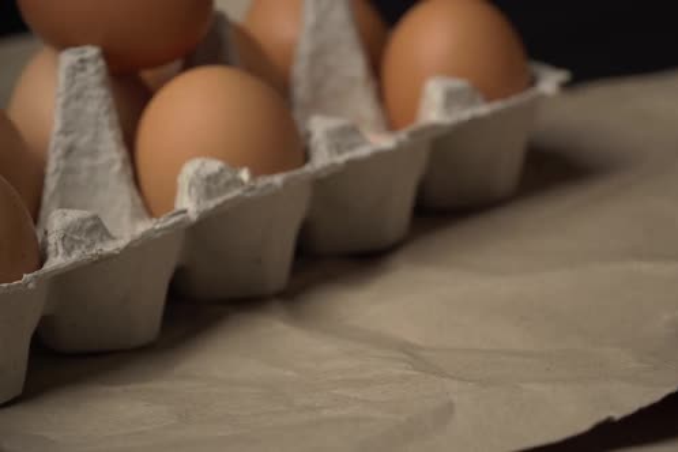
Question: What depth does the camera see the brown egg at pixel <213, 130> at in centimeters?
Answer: approximately 48.3 centimetres

